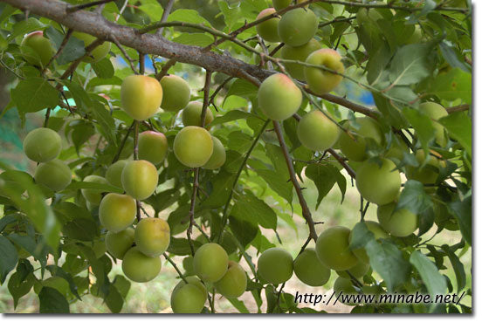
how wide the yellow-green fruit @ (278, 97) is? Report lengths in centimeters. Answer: 3.9 cm
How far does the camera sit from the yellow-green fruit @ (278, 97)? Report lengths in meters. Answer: 0.616 m
